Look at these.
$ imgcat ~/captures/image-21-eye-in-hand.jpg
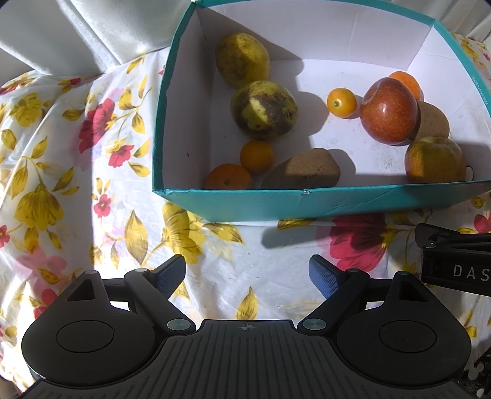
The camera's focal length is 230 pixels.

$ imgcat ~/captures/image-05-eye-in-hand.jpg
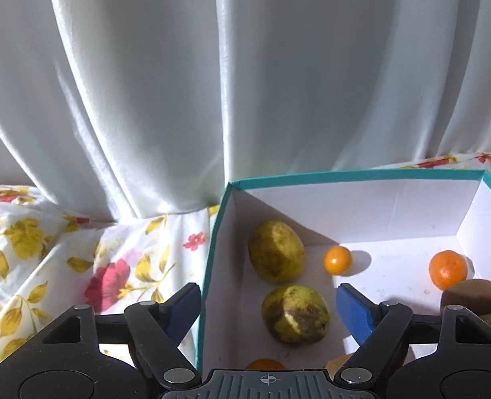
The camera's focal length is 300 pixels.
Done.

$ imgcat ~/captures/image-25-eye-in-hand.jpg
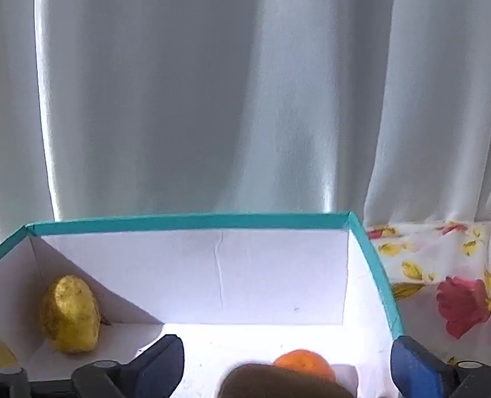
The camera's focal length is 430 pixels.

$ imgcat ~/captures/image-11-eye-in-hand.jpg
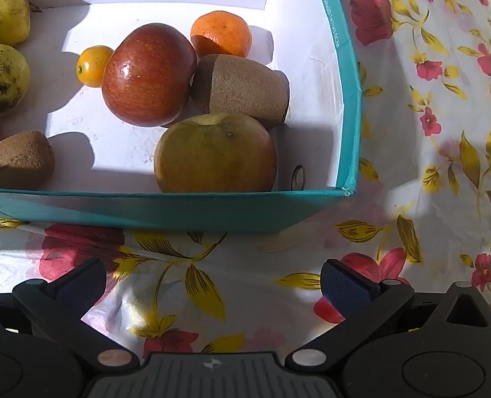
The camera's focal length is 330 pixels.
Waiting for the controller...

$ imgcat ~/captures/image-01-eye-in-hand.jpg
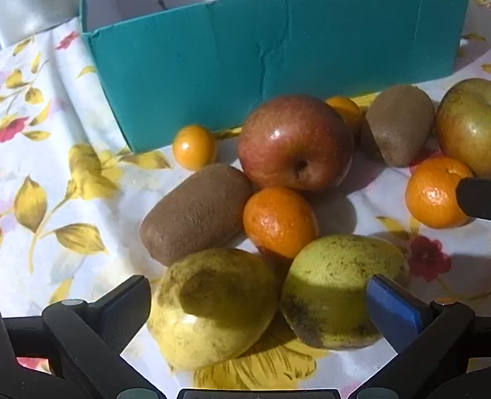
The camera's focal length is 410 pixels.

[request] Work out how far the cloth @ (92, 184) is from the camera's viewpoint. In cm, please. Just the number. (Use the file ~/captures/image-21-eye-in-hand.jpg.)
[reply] 24.6
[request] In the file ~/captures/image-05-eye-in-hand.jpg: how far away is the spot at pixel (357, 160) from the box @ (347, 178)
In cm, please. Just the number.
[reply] 16.0
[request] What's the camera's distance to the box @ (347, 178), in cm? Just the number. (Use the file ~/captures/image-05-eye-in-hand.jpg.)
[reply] 27.8
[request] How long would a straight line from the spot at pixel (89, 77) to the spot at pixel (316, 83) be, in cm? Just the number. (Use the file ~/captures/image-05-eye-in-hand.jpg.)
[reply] 24.8
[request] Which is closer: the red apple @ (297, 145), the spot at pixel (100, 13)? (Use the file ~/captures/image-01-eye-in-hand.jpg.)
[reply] red apple @ (297, 145)
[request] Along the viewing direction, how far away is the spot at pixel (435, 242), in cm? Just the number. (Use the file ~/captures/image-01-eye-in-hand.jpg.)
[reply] 22.7
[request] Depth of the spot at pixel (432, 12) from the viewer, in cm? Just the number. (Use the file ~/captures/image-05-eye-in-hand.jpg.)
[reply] 25.5
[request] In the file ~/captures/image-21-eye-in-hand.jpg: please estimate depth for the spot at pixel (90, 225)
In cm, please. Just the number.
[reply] 23.4
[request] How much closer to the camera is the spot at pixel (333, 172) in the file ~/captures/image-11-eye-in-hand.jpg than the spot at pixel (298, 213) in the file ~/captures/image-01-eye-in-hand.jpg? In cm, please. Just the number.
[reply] 6.0
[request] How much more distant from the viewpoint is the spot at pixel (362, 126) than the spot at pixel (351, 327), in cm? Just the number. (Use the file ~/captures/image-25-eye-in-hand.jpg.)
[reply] 11.6
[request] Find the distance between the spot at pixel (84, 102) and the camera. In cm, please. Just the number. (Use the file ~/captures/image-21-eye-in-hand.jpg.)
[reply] 27.6
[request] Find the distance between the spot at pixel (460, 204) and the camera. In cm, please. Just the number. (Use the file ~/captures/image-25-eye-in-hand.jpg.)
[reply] 48.1
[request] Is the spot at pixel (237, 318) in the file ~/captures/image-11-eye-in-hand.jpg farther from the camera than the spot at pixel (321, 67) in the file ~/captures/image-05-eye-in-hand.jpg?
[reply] no
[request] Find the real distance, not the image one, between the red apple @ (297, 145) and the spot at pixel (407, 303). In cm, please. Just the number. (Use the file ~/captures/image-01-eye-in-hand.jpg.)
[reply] 12.5
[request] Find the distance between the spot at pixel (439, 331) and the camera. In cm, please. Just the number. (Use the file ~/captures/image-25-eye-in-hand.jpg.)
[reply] 32.3
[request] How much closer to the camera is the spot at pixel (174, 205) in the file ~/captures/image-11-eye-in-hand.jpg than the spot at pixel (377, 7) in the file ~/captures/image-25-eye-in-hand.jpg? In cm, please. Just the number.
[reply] 25.6
